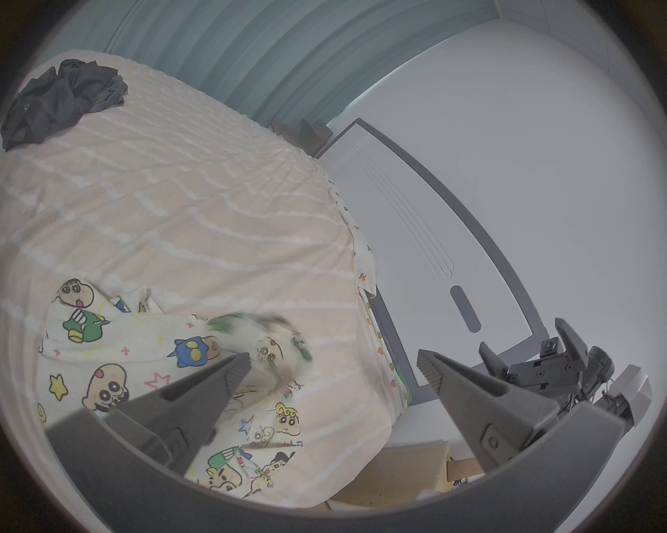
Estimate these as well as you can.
Operator: Please tell me the depth of the spot at pixel (429, 200) as seen from the camera. Roughly is fine.
Robot: 616 mm from the camera.
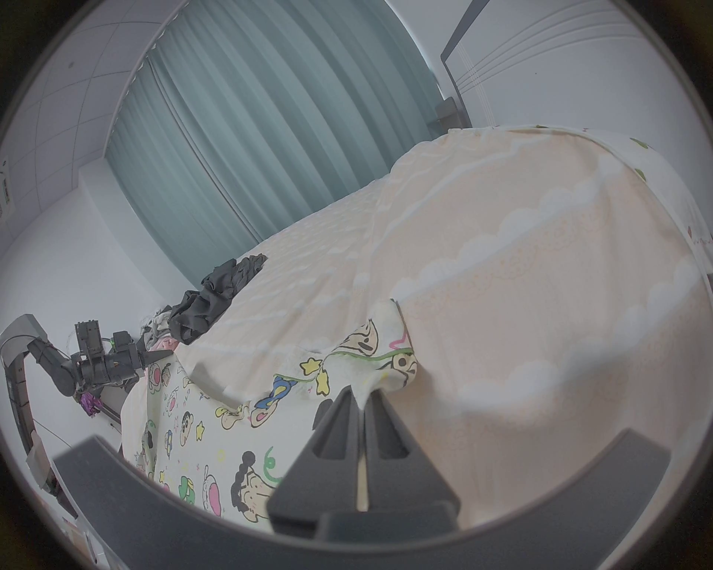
Operator: Please tell me the depth of the spot at pixel (200, 197) as seen from the camera. Roughly is fine.
Robot: 1370 mm from the camera.
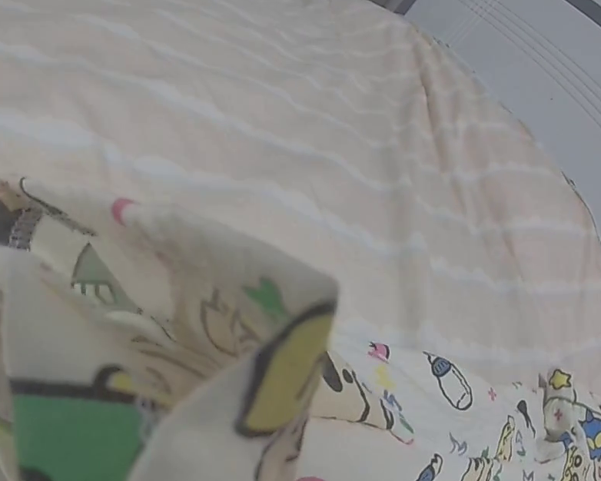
Operator: Please tell me the depth of the spot at pixel (514, 321) as seen from the camera. Roughly is fine.
Robot: 370 mm from the camera.
